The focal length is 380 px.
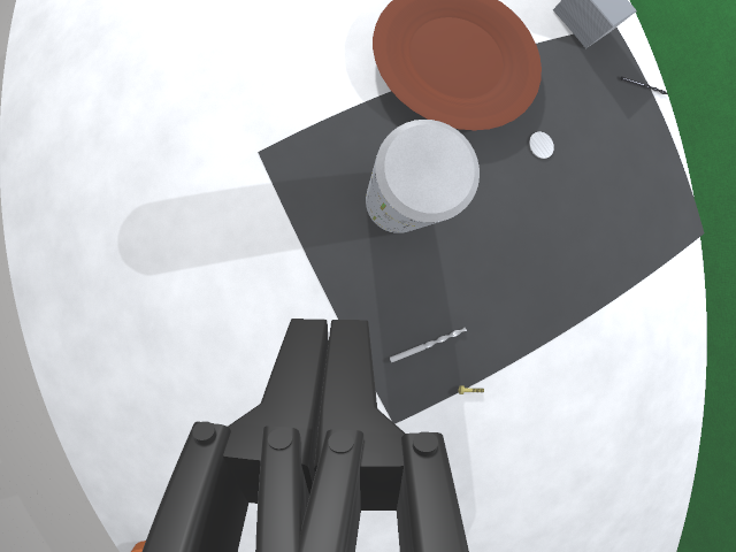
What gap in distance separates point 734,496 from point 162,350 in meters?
1.120

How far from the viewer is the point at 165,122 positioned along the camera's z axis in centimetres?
29.9

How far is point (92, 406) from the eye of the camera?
0.313 m

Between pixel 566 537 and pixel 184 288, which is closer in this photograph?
pixel 184 288

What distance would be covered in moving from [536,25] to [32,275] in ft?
1.925

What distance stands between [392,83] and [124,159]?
25.4 cm

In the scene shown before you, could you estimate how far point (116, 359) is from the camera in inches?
12.26

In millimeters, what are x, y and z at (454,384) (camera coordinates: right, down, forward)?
(77, 97, 326)

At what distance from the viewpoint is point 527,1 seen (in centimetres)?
30.4

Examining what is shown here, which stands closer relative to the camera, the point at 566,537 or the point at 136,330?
the point at 136,330

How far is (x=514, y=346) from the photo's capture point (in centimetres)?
32.6

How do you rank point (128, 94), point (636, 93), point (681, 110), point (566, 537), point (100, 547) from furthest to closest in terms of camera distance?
point (100, 547)
point (681, 110)
point (566, 537)
point (636, 93)
point (128, 94)

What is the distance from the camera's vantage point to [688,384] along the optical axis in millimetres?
343

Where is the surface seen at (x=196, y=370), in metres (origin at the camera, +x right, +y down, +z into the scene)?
(-0.155, 0.085, 0.316)

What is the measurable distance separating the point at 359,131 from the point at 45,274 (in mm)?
350

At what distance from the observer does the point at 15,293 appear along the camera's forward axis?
0.301 m

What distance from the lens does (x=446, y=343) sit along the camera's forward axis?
323 millimetres
